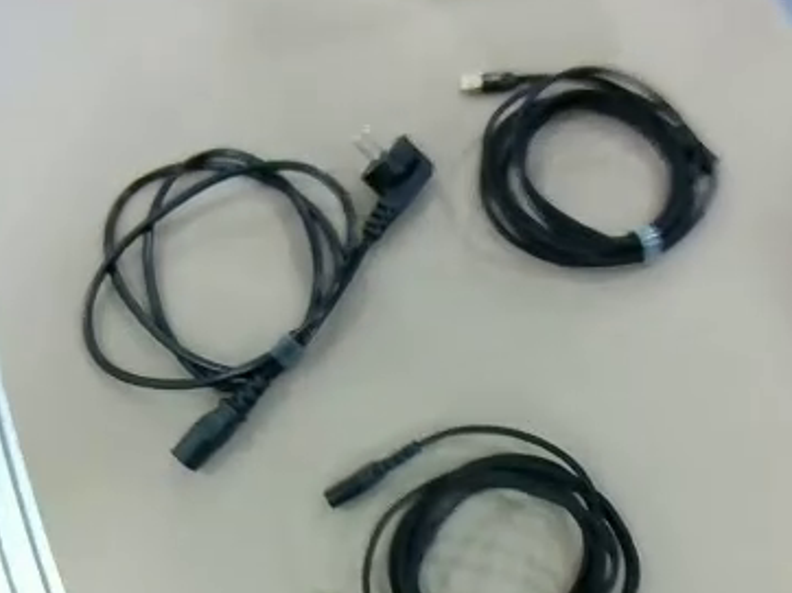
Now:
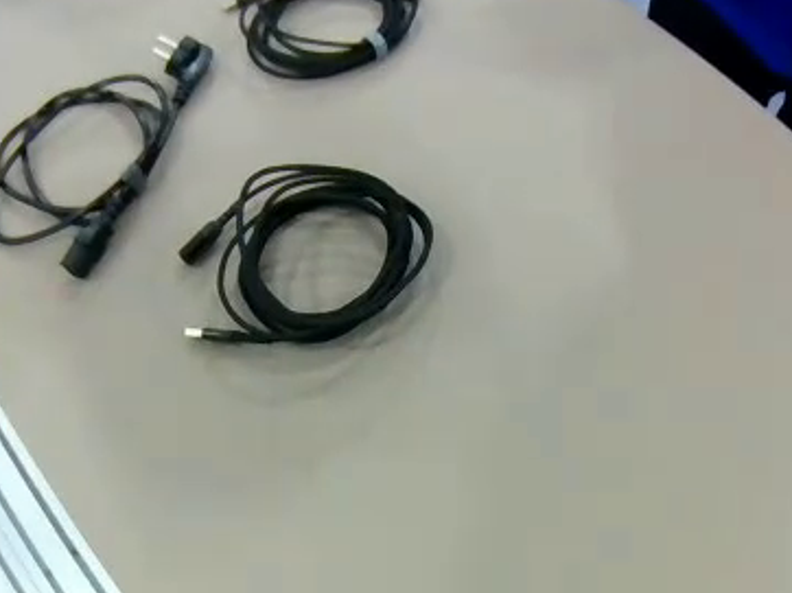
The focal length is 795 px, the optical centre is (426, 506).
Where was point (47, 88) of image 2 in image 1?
[199, 126]
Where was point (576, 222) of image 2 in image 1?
out of view
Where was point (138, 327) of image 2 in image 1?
[254, 564]
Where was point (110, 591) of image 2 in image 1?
out of view
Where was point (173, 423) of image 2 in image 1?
out of view
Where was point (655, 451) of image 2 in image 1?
out of view
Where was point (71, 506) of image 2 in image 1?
out of view
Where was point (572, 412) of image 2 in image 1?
out of view
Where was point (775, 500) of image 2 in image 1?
out of view
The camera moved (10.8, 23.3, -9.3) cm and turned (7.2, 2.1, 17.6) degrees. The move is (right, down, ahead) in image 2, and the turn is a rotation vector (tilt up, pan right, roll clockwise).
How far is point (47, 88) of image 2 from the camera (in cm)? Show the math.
In image 1: (199, 126)
Lens distortion: too large to triangulate
Depth by eye: about 56.7 cm
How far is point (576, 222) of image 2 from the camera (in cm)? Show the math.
In image 1: out of view, so can't triangulate
Depth by eye: about 51.7 cm
